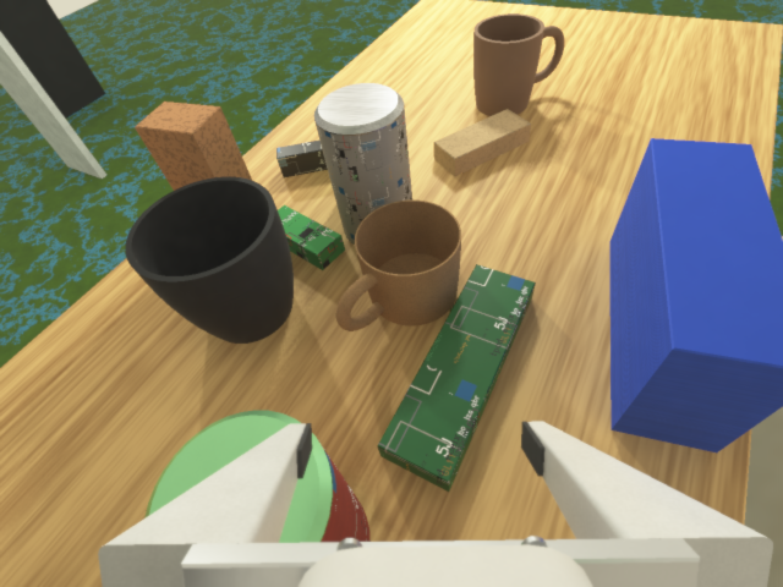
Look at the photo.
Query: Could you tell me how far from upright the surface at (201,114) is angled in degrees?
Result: approx. 89 degrees
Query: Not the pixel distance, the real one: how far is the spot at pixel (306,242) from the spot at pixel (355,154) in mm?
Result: approx. 100 millimeters
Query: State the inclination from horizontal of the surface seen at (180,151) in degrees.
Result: approx. 90 degrees
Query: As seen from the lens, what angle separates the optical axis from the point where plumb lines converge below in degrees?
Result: approx. 39 degrees
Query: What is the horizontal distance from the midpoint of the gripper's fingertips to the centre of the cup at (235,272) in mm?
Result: approx. 215 millimeters
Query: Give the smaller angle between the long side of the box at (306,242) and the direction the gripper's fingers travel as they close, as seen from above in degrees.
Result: approx. 40 degrees
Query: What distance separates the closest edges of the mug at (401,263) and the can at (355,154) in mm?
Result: approx. 12 millimeters
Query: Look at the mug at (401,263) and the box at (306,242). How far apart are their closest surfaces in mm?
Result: approx. 41 millimeters
